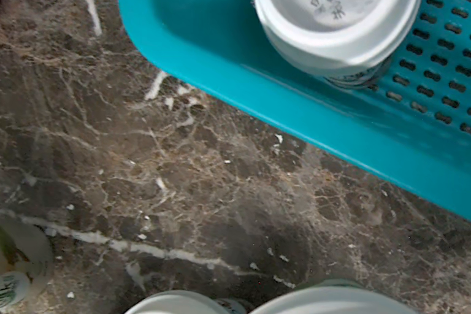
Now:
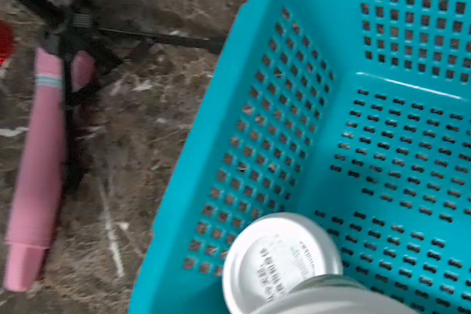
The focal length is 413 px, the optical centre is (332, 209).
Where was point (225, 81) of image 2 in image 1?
out of view
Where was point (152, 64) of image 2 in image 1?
out of view
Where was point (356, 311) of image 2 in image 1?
moved
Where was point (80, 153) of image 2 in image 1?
out of view
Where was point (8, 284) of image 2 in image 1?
out of view
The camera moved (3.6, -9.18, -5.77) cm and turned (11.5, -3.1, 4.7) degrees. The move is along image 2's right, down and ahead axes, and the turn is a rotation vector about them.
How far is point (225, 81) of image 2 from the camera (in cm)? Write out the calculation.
Same point in image 1: out of view, so can't triangulate
Depth ≈ 24.3 cm
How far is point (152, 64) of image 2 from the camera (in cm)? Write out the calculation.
Same point in image 1: out of view, so can't triangulate
Depth ≈ 39.1 cm
